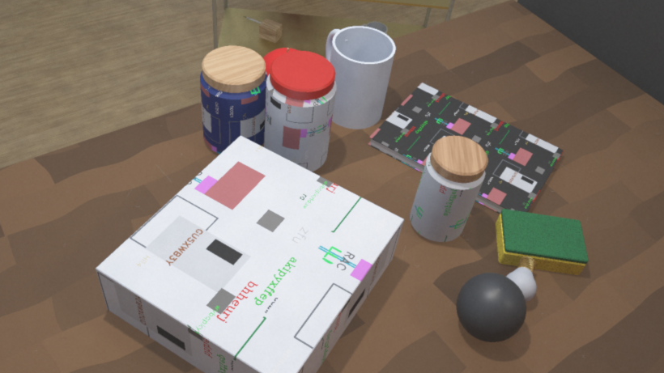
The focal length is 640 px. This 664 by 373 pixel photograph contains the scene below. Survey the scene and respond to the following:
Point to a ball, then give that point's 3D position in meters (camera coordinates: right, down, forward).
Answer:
[491,307], at (0.148, 0.113, 0.589)

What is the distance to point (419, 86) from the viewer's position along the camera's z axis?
0.88 m

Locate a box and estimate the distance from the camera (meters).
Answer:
(252, 268), 0.579 meters

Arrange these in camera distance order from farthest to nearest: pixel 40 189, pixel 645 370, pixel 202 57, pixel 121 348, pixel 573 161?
pixel 202 57, pixel 573 161, pixel 40 189, pixel 645 370, pixel 121 348

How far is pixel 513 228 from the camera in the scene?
0.70 m

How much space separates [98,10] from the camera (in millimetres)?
2316

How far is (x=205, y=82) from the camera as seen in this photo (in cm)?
70.3

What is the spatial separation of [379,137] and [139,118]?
1342mm

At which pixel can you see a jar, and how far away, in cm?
(232, 96), 69.4 cm

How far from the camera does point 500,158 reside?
0.80m

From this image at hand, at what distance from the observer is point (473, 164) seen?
0.64 m

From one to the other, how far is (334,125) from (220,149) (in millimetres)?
157

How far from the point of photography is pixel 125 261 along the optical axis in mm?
569

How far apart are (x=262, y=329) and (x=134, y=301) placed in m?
0.12

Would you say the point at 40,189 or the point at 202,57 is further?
the point at 202,57

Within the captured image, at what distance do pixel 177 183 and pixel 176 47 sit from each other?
160.9 cm

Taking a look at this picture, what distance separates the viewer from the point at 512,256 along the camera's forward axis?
0.69 meters

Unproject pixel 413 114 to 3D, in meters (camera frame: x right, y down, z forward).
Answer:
(0.107, -0.095, 0.835)

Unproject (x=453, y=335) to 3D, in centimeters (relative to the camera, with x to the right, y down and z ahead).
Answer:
(12.1, 14.9, 63.4)

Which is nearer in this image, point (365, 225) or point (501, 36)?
point (365, 225)
